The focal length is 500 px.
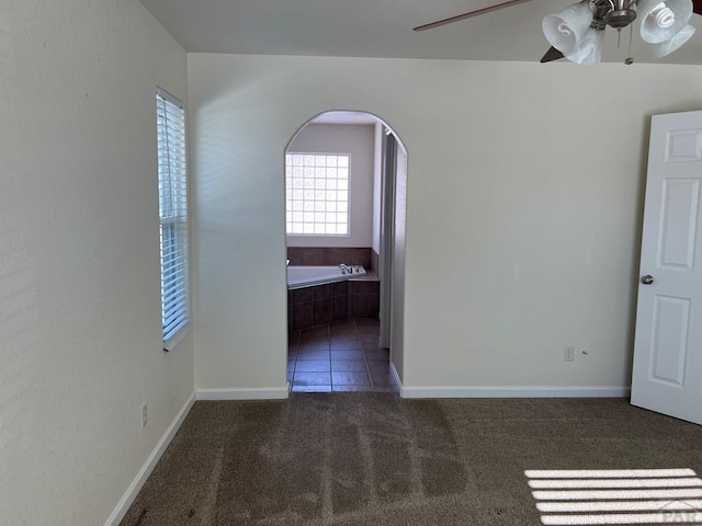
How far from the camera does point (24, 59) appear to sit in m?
1.52

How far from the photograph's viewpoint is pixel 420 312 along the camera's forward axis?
361 cm

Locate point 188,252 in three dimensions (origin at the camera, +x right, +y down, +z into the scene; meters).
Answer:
(-1.09, -0.07, 3.38)

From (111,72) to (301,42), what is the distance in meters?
1.27

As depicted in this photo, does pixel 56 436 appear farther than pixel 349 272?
No

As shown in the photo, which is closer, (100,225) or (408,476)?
(100,225)

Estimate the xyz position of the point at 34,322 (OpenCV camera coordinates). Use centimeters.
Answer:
(-98, 19, 157)

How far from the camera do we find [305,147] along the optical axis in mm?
7160

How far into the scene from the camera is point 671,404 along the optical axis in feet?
11.1

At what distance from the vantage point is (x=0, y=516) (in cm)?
140

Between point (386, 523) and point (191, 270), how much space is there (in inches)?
81.6

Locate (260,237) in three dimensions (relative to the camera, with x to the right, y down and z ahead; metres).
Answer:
(-0.63, -0.18, 3.50)

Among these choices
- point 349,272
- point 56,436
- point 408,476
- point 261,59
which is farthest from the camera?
point 349,272

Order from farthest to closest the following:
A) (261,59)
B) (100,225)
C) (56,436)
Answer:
(261,59)
(100,225)
(56,436)

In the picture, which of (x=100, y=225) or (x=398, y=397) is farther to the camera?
(x=398, y=397)

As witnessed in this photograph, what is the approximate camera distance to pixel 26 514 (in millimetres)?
1525

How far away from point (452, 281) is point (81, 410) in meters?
2.48

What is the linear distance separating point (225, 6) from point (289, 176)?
15.9 feet

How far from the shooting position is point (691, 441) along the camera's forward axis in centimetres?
305

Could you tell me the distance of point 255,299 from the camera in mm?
3557

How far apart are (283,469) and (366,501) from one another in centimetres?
51

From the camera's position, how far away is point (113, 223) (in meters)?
2.14

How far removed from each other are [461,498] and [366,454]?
0.61m
